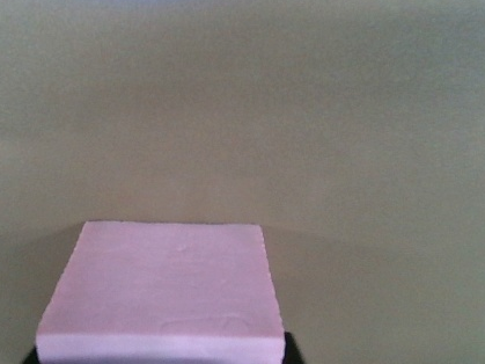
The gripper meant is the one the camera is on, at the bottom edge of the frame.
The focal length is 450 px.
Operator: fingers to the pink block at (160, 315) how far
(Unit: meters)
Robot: 0.058 meters.
